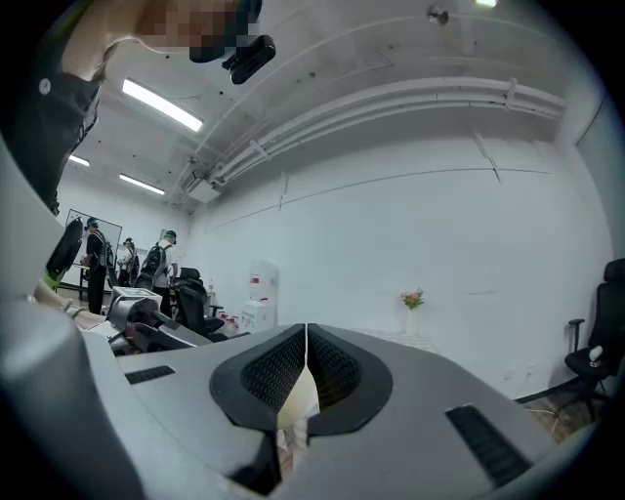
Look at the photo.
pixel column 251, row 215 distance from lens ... 2.4 m
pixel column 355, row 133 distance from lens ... 1.6 m
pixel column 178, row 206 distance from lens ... 4.0 m
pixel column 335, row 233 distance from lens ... 1.5 m
